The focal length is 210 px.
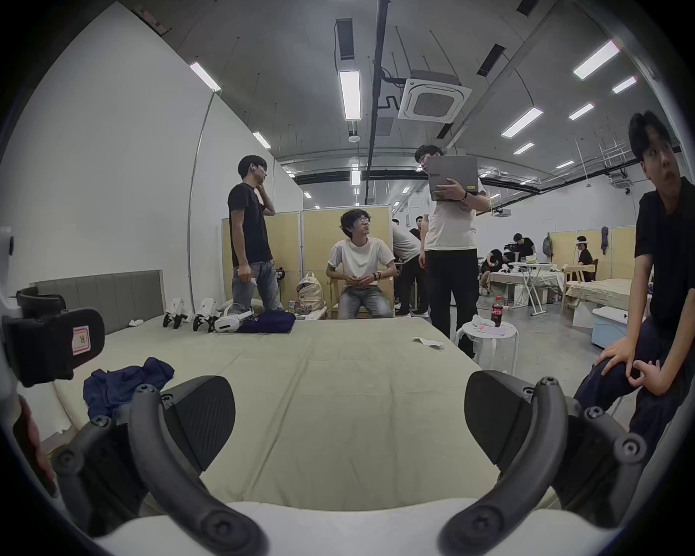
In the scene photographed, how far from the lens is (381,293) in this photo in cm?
169.9

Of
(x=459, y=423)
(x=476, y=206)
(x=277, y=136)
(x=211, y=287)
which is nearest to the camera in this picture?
(x=459, y=423)

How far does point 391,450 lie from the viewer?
1.004 feet

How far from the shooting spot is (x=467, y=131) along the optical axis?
15.666 ft

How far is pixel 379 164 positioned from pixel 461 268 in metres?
6.558

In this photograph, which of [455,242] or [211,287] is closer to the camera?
[455,242]

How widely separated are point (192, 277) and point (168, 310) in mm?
862

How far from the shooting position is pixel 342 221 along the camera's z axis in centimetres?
170.3

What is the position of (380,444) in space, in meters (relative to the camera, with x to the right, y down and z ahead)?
(0.064, 0.328, 0.326)

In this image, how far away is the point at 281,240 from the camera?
2279 mm

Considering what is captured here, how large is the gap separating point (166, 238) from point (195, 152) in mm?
1028

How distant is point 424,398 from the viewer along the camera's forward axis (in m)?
0.464

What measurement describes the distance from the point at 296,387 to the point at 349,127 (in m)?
7.145

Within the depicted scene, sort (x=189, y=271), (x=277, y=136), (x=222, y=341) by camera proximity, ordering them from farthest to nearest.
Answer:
(x=277, y=136)
(x=189, y=271)
(x=222, y=341)

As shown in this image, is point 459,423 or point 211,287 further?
point 211,287

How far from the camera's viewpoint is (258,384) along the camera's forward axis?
0.540m

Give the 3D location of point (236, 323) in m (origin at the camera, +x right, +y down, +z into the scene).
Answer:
(-0.597, 0.247, 1.011)

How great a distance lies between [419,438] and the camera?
330 mm

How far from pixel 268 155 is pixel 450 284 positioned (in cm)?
412.0

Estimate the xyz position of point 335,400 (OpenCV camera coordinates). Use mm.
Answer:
(-32, 317, 483)

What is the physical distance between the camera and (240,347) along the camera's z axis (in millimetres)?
815

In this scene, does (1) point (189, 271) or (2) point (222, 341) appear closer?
(2) point (222, 341)

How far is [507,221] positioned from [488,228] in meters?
1.110
